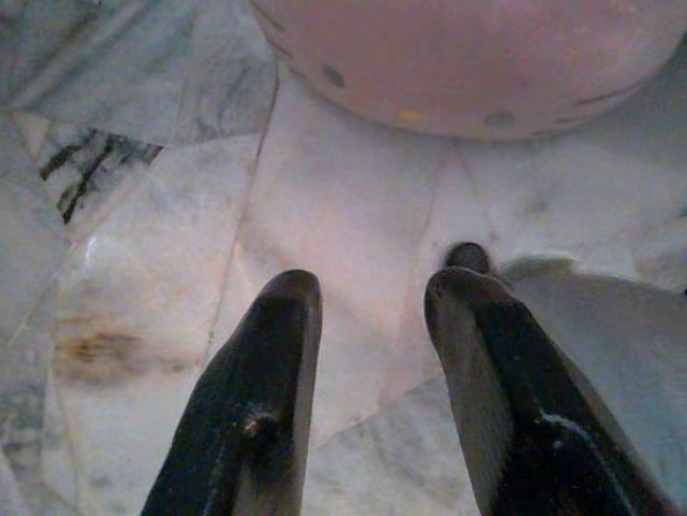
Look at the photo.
[INFO] measured depth of the spot at pixel (491, 37): 355 mm.
[INFO] measured depth of the spot at pixel (470, 220): 612 mm.
[INFO] measured depth of the spot at pixel (313, 186): 641 mm.
[INFO] measured depth of the spot at pixel (290, 96): 646 mm.
[INFO] measured depth of the spot at pixel (102, 174): 687 mm.
[INFO] measured depth of the spot at pixel (405, 290): 624 mm.
[INFO] the spot at pixel (247, 190) depth from viewpoint: 655 mm.
